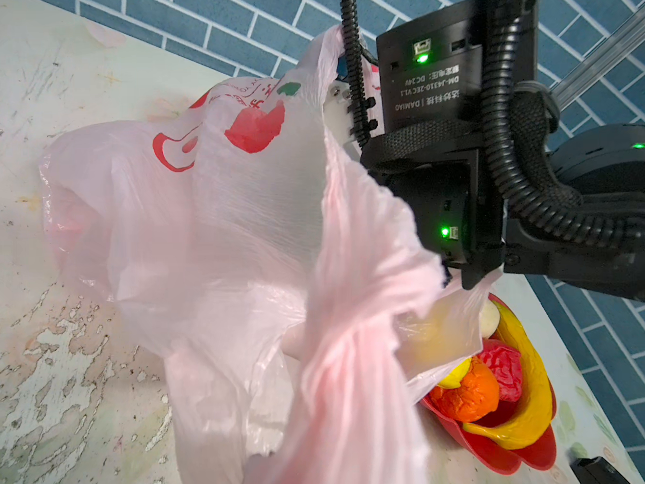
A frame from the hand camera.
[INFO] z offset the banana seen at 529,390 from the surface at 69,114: 6.9 cm.
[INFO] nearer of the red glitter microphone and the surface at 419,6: Not visible.
